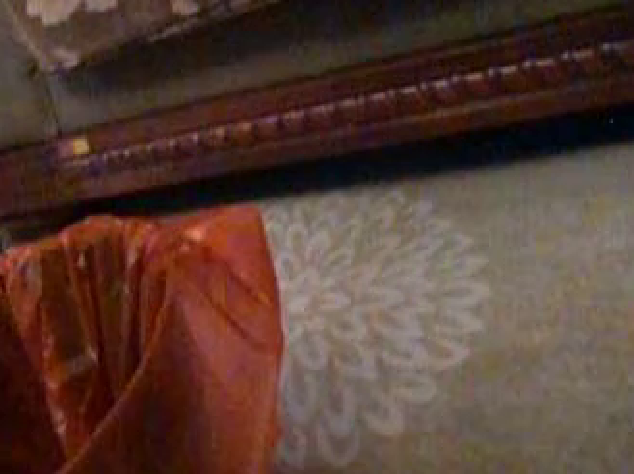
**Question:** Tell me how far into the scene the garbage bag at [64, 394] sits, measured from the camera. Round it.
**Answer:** Maybe 43 centimetres.

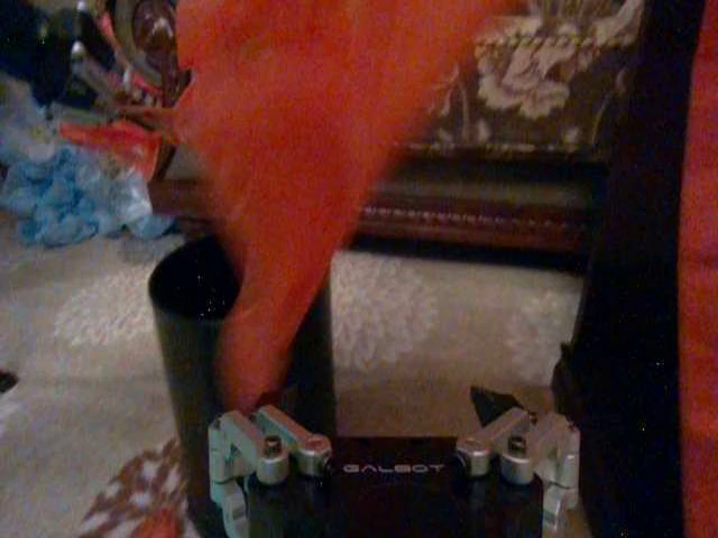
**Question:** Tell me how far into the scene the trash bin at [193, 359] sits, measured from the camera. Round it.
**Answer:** Maybe 37 centimetres.

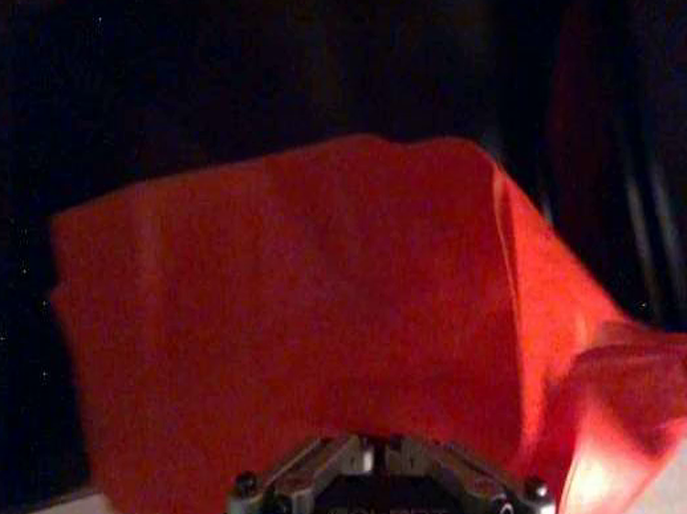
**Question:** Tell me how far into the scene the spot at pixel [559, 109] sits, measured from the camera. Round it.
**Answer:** Maybe 33 centimetres.

